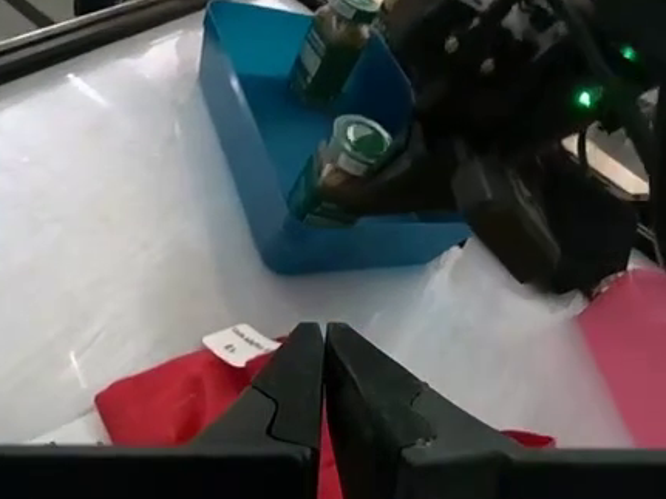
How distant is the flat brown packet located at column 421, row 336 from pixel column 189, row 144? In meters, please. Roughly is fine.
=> No flat brown packet in view
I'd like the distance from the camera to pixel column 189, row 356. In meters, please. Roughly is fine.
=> 0.29
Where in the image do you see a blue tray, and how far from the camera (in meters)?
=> column 244, row 149, 0.37 metres
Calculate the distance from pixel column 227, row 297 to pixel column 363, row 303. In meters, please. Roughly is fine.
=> 0.11
